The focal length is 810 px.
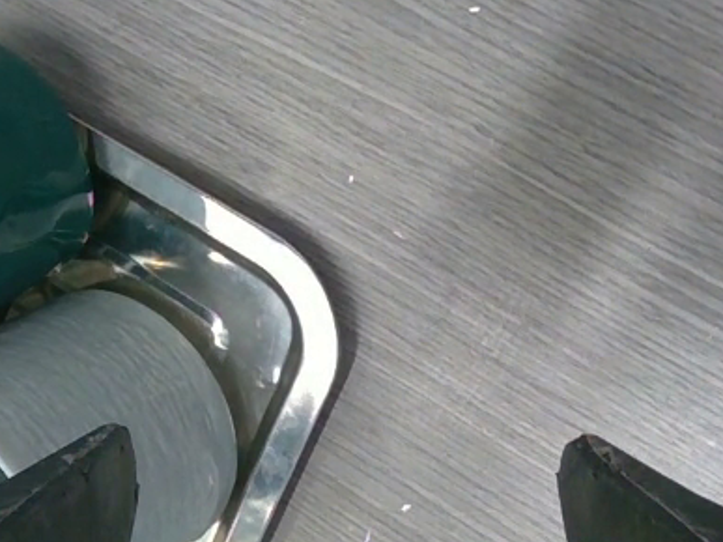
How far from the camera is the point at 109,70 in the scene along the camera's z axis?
10.56 inches

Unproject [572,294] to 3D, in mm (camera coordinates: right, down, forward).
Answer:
(58, 7, 223)

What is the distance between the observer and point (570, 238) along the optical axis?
21.9cm

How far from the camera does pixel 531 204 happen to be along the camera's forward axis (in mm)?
222

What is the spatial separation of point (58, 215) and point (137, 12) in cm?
6.8

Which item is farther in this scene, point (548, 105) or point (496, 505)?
point (496, 505)

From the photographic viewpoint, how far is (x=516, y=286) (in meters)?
0.229

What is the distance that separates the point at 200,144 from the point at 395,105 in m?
0.067

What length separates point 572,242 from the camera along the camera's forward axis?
22.0 centimetres

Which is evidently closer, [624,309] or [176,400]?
[624,309]

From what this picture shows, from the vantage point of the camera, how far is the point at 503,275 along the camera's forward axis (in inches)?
9.05

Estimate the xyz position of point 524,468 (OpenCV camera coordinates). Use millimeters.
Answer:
(50, 60, 241)

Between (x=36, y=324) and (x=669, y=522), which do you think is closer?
(x=669, y=522)

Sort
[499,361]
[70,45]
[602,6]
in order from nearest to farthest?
[602,6]
[499,361]
[70,45]

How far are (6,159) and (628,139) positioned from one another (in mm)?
173

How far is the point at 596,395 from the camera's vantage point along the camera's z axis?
0.226 m

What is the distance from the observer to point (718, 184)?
0.202m

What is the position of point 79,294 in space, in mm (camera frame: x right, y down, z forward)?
(-97, 8, 278)

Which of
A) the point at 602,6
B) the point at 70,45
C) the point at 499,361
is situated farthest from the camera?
the point at 70,45

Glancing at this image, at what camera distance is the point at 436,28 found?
8.73 inches

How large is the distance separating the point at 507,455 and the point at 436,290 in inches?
2.16

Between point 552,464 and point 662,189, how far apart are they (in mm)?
86

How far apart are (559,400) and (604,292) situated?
1.37 inches
